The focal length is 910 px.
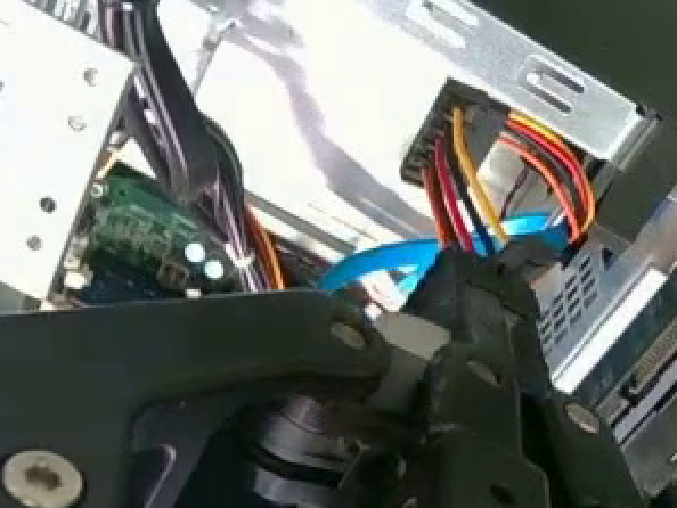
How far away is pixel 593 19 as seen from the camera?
14.9 centimetres

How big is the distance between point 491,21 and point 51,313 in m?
0.10

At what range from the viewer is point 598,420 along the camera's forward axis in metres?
0.13

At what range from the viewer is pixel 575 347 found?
0.696 feet

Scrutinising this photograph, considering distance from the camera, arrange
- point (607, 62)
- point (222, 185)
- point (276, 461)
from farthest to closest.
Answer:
point (222, 185) > point (607, 62) > point (276, 461)

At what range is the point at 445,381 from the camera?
0.379ft

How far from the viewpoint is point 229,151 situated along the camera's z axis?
0.29 metres

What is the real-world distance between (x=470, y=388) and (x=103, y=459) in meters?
0.05

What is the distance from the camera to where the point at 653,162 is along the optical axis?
0.16 metres

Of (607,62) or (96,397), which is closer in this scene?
(96,397)

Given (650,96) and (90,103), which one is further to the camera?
(90,103)

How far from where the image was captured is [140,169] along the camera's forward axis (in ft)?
1.18

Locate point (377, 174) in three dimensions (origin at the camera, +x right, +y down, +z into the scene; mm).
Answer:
(16, -30, 354)

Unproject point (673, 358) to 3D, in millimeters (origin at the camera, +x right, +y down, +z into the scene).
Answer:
(76, 23, 197)

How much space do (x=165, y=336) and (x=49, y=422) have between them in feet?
0.07

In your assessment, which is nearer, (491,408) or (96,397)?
(96,397)

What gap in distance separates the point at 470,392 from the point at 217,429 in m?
0.03

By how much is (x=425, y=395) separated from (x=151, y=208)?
0.26 m

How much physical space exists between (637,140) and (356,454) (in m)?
0.09

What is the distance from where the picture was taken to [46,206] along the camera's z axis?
19.2cm

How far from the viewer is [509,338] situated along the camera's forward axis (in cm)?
14.2

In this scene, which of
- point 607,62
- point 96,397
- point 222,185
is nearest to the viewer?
point 96,397

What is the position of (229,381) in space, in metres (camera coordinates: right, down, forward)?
(-0.011, 0.014, 0.096)
